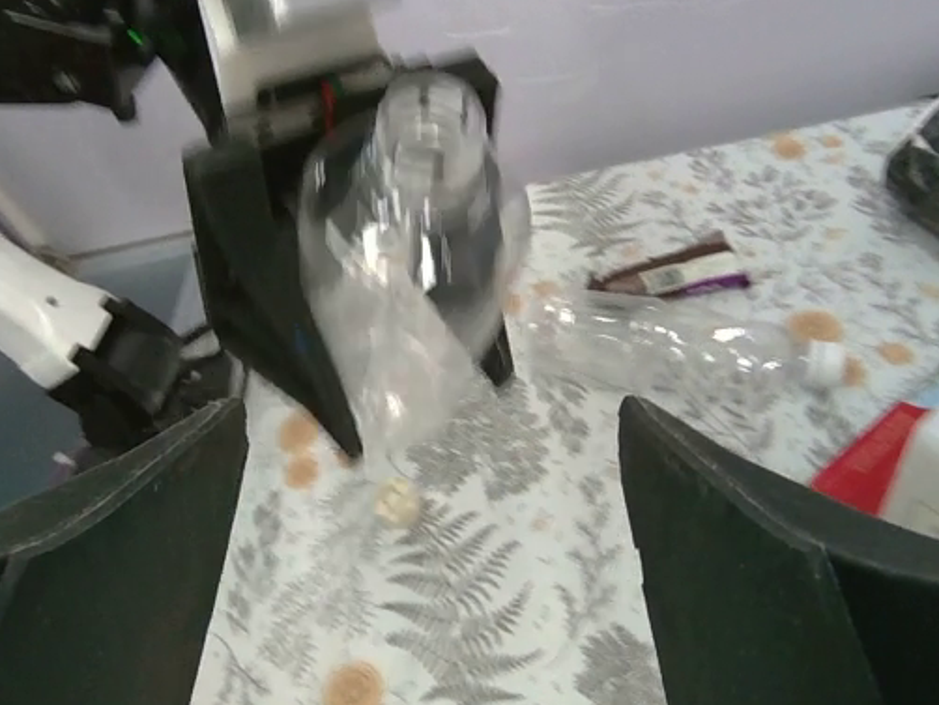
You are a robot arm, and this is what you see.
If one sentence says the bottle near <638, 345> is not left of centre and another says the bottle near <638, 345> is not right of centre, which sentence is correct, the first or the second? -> the first
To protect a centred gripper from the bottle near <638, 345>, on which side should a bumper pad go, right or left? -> right
